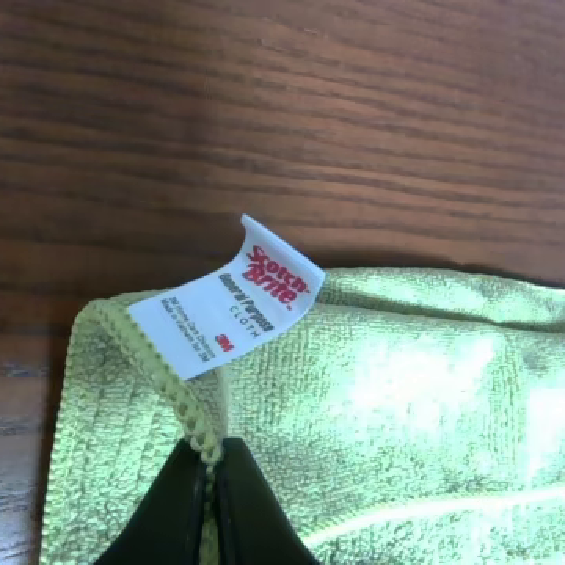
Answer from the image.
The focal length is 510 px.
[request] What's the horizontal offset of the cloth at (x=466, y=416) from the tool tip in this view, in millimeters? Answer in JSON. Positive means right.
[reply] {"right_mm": 92}
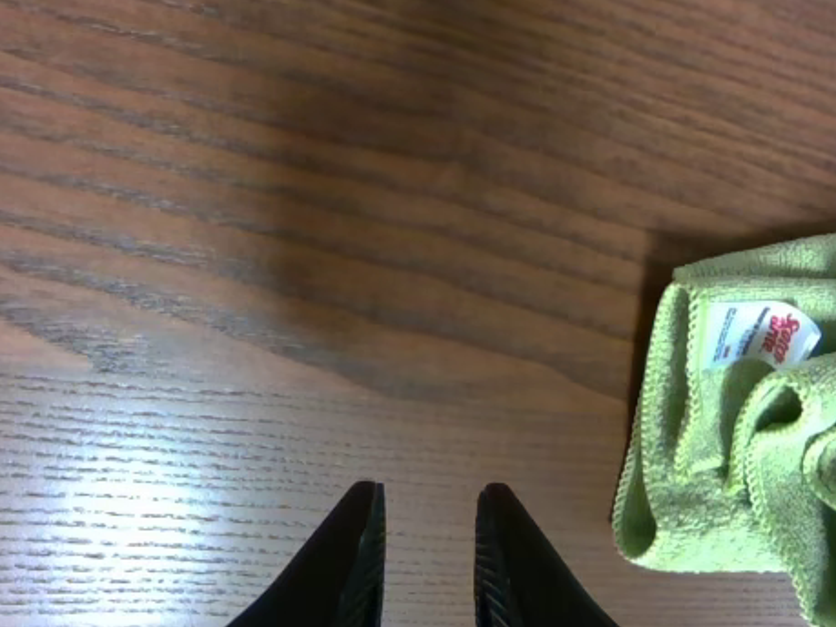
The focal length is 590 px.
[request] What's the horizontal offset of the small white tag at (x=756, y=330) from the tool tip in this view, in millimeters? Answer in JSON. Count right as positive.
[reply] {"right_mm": 95}
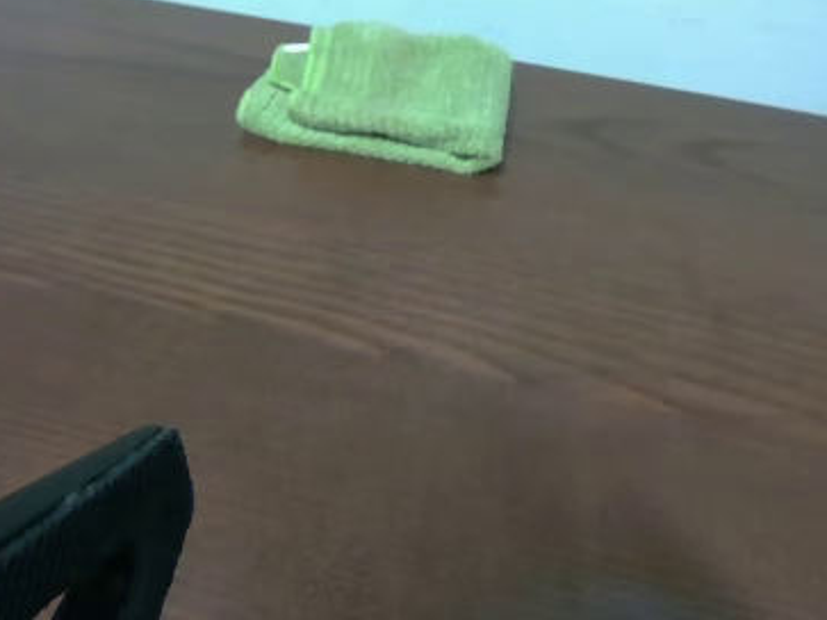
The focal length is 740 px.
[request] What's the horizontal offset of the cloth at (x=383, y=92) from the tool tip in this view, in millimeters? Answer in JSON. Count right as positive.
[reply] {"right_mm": -90}
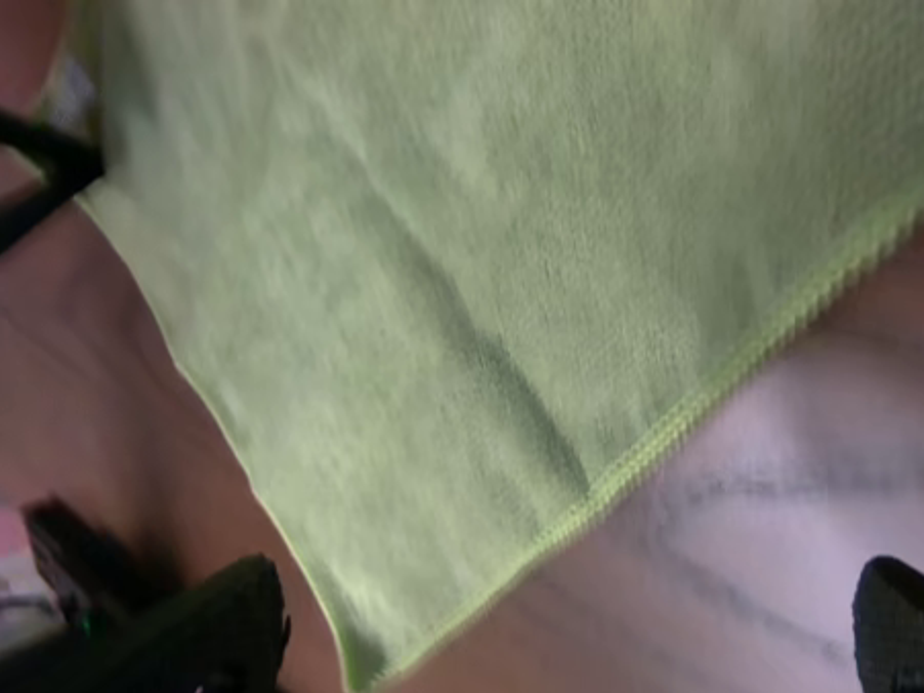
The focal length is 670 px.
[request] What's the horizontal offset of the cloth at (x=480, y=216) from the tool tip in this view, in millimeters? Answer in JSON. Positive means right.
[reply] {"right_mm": -20}
